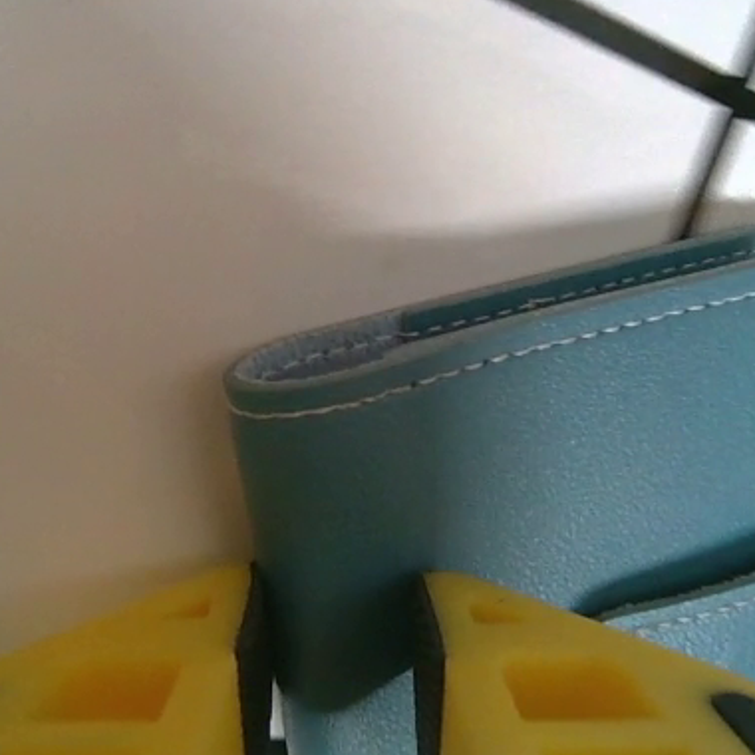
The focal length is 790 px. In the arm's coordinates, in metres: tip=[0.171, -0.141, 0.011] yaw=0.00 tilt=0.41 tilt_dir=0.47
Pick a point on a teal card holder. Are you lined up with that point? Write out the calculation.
Teal card holder: at (595, 436)
Going straight down, the gripper lands at: (343, 606)
Error right in the image ≈ 0.029 m
Error up in the image ≈ 0.021 m
Image right, in the arm's axes = (cos(yaw), sin(yaw)) = (cos(0.00), sin(0.00)) = (1.000, 0.000)
Image up, in the arm's axes = (-sin(yaw), cos(yaw)) = (0.000, 1.000)
Move = error right * image right + error up * image up = 0.029 * (1.000, 0.000) + 0.021 * (0.000, 1.000) = (0.029, 0.021) m
New position = tip + move = (0.171, -0.141) + (0.029, 0.021) = (0.200, -0.120) m
Length of the move = sqrt(0.029^2 + 0.021^2) = 0.036 m
Lined up (within 0.02 m)? 0.036 >= 0.02, so no
